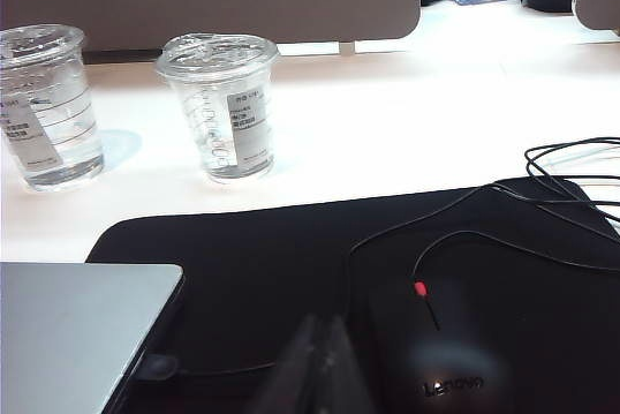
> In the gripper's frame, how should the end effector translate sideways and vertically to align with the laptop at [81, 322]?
Shift 0.15 m left and 0.15 m down.
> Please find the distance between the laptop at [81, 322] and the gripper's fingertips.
Around 0.24 m, I'd say.
